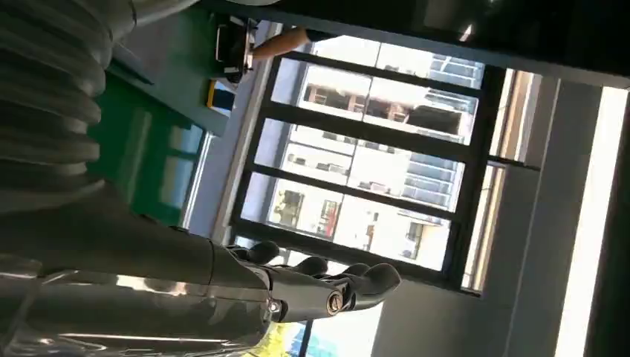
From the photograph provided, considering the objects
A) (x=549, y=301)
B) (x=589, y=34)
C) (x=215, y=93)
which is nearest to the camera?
(x=589, y=34)

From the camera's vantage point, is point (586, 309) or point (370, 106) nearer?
point (586, 309)

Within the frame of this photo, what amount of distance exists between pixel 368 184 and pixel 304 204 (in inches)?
24.44

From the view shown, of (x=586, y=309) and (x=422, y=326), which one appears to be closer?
(x=586, y=309)

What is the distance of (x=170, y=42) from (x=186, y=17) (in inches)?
2.94

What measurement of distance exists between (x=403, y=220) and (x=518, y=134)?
1.230 meters

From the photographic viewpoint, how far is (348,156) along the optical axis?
9.624ft

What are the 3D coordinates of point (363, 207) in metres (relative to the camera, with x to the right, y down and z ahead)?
(0.435, 0.245, 2.916)

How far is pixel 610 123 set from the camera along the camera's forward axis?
5.583 feet

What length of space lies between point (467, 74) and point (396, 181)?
1.132 metres

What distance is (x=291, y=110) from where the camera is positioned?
297.6cm

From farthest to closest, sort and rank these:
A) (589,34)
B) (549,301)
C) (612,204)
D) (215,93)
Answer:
(549,301)
(612,204)
(215,93)
(589,34)

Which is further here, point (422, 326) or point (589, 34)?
point (422, 326)

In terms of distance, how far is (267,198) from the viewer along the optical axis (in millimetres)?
3009

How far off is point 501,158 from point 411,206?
850 mm

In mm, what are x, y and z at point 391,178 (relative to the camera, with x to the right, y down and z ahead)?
(678, -24, 2889)

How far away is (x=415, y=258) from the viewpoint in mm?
2858

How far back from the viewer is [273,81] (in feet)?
9.794

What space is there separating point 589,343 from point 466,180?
4.679 ft

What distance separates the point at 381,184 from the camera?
2901 millimetres

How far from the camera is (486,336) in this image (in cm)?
272.1

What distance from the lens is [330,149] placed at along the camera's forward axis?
2952mm

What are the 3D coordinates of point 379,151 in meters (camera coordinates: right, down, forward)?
(0.573, -0.265, 2.899)
